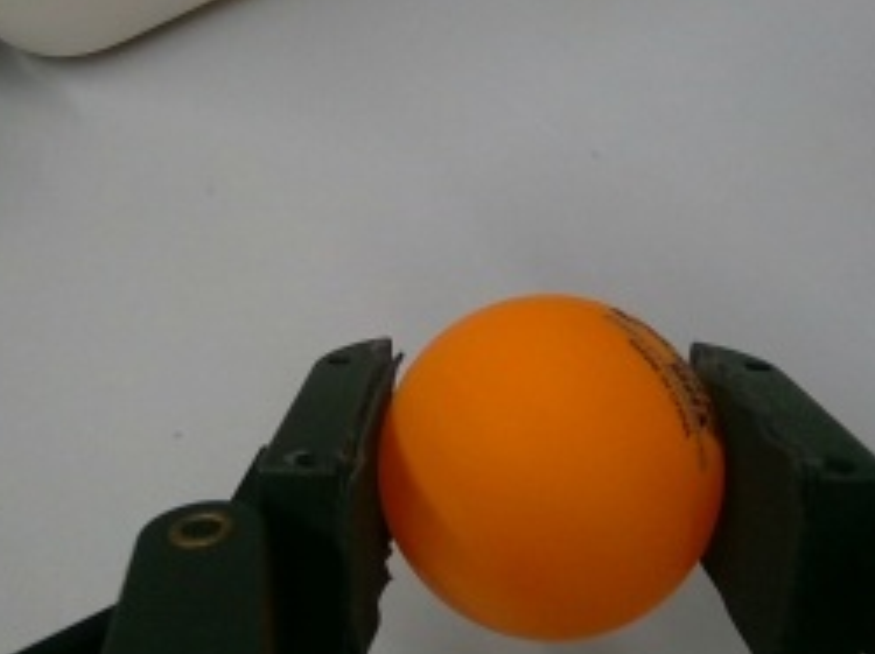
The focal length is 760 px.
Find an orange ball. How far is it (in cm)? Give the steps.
Pixel: (551, 456)
Opposite edges: (429, 347), (672, 589)
Apparent size = sqrt((672 - 429)^2 + (589 - 347)^2) = 343 px
Real size: about 3.6 cm
Depth = focal length * real size / apparent size = 760 * 3.6 / 343 = 8.0 cm
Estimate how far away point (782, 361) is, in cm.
16.6
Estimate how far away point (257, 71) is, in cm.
23.5
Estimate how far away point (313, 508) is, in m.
0.07
